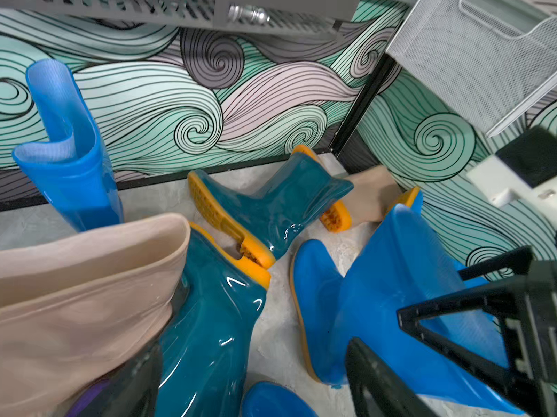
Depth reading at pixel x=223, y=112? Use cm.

52.3 cm

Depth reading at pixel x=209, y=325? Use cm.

32.0 cm

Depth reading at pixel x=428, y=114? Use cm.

61.0 cm

